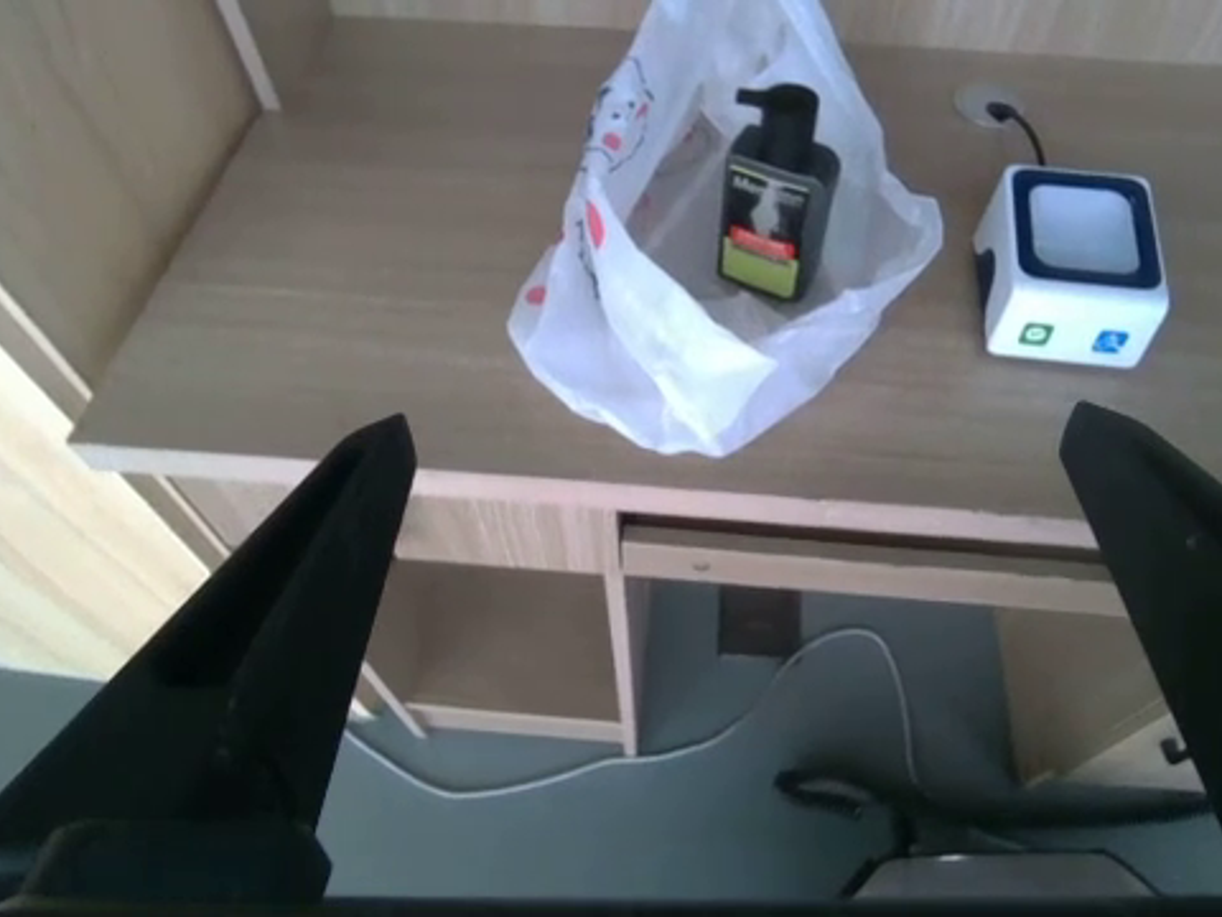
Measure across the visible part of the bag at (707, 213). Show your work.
True span ≈ 18.4 cm
Endpoints: (587, 140), (878, 317)
Span in the image = sqrt((878 - 587)^2 + (317 - 140)^2) = 341 px
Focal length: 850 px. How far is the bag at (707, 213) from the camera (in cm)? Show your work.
Distance = focal length * true span / span in the image = 850 * 18.4 / 341 = 45.9 cm
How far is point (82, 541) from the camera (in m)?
0.701
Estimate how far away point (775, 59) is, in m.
0.595
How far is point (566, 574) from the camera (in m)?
1.096
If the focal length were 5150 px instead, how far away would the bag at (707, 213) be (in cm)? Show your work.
Distance = focal length * true span / span in the image = 5150 * 18.4 / 341 = 277.9 cm
